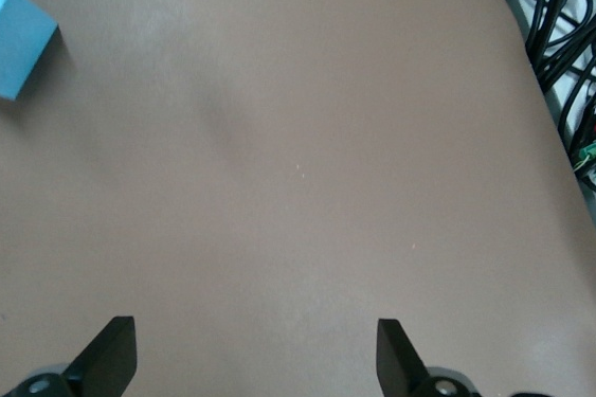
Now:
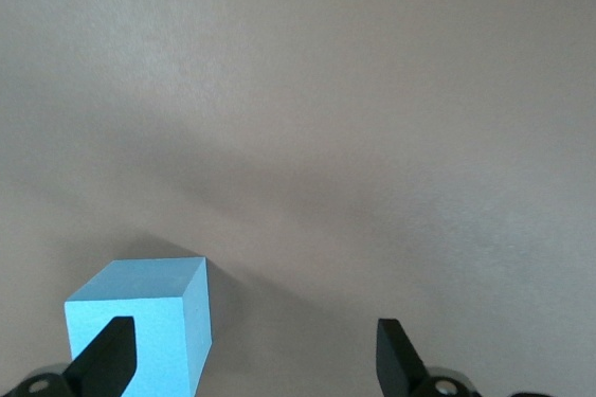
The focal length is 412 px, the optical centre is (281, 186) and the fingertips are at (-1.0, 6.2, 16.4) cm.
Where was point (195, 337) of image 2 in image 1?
[1, 55]
